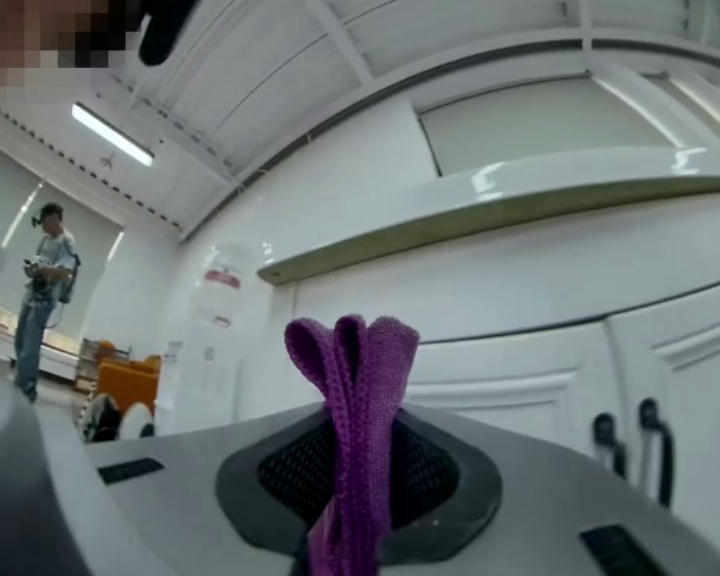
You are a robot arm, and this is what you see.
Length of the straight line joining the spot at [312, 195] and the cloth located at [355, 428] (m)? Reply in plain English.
approx 1.500 metres

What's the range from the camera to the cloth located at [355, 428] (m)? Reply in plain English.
0.081 metres from the camera.

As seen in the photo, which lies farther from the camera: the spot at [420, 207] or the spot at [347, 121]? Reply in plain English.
The spot at [347, 121] lies farther out.

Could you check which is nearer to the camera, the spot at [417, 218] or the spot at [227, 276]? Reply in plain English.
The closer one is the spot at [417, 218].

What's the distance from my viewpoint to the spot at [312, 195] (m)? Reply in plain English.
The spot at [312, 195] sits about 1.381 metres away.

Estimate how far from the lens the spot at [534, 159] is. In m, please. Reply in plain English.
I'd say 0.143 metres.

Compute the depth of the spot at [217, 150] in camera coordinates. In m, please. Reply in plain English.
Approximately 1.953 metres.

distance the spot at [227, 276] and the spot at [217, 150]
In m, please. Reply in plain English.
Best guess: 1.967 metres.

